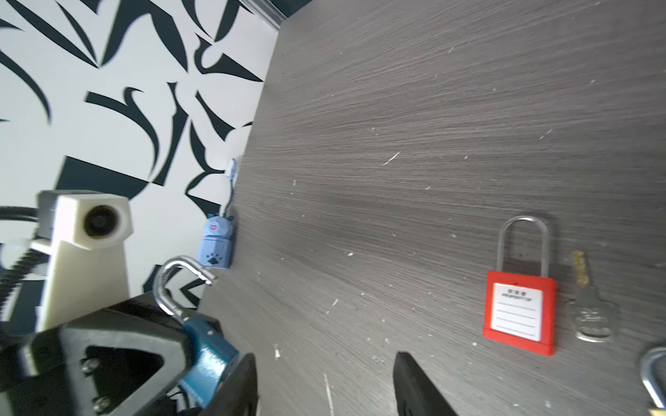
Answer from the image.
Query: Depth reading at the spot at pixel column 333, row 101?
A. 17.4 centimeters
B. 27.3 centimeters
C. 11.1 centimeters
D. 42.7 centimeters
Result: D. 42.7 centimeters
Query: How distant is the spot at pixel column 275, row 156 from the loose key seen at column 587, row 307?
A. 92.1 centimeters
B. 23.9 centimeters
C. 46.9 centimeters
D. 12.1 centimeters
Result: C. 46.9 centimeters
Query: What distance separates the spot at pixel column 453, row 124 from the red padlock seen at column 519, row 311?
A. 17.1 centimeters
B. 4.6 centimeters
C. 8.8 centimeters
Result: A. 17.1 centimeters
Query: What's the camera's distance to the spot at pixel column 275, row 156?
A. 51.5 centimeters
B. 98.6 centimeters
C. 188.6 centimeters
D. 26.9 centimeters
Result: A. 51.5 centimeters
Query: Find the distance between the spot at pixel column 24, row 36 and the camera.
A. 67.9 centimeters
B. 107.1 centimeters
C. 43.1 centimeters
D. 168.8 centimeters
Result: C. 43.1 centimeters
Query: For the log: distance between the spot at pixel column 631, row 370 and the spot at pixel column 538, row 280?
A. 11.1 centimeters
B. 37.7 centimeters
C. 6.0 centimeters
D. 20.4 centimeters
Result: C. 6.0 centimeters
